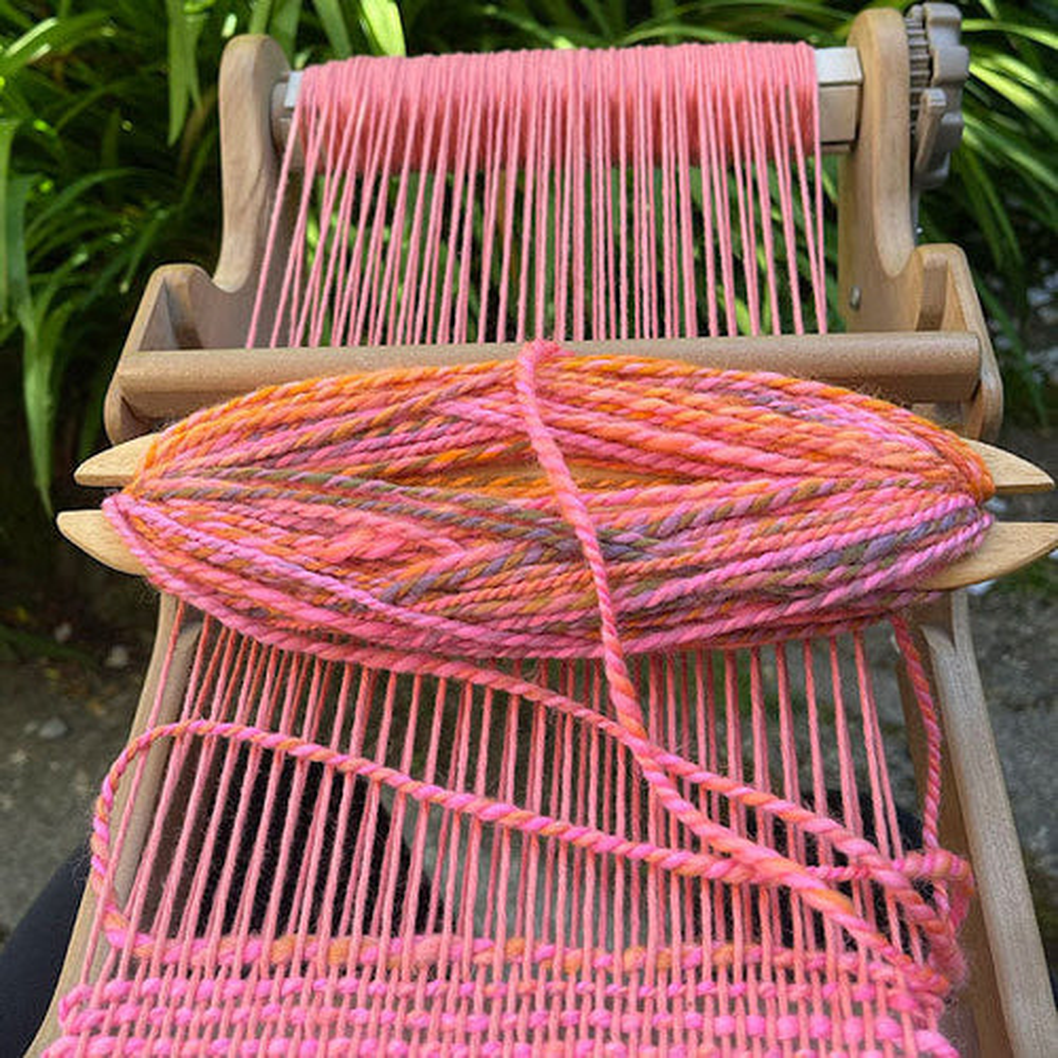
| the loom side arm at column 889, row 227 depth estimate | 56.9 centimeters |
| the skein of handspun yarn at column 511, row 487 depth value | 46.8 centimeters |
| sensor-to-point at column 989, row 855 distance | 47.5 centimeters |
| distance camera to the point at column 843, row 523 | 45.2 centimeters |
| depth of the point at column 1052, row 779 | 75.2 centimeters |
